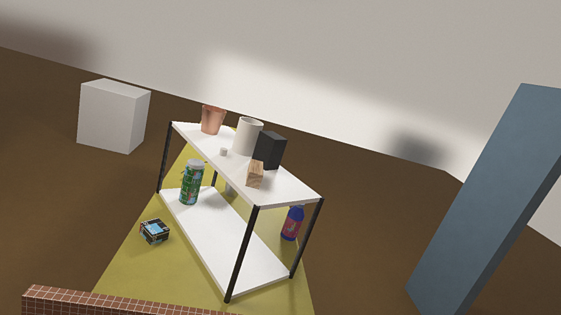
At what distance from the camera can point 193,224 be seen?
895 mm

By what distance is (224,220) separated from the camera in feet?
3.165

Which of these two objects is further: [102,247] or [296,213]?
[102,247]

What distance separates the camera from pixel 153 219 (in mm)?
823

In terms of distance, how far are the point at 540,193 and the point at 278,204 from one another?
1417mm

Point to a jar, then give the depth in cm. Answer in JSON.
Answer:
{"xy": [191, 182], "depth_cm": 94.4}

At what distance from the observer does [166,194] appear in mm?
1004

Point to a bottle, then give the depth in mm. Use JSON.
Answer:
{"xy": [293, 222], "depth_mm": 965}

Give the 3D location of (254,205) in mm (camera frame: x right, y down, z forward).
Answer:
(-54, 99, 604)

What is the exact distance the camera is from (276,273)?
0.808 metres

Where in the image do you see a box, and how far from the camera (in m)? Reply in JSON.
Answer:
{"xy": [269, 149], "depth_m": 0.776}

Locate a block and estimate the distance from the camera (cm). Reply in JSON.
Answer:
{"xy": [255, 174], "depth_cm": 66.1}

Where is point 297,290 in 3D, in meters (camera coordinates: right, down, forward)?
(0.046, 0.358, 0.790)

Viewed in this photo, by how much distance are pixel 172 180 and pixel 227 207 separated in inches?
10.17

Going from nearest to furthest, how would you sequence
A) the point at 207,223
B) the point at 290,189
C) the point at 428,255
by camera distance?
1. the point at 290,189
2. the point at 207,223
3. the point at 428,255

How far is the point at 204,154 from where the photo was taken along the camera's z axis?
2.534ft

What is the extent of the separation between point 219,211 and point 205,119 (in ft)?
1.051

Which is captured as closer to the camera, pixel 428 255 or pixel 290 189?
pixel 290 189

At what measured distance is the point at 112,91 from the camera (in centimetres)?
239.8

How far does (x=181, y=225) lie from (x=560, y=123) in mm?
1673

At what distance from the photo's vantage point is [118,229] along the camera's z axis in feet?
5.641
